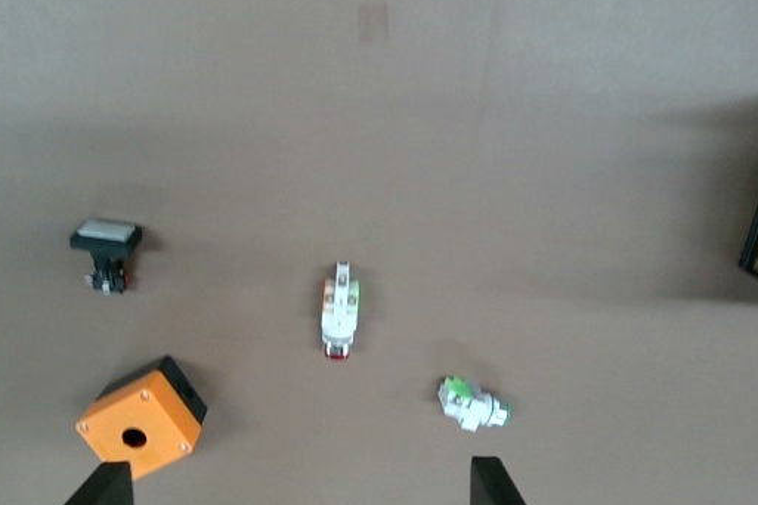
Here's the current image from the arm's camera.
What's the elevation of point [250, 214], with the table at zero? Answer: roughly 0.0 cm
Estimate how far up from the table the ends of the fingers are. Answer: roughly 34.5 cm
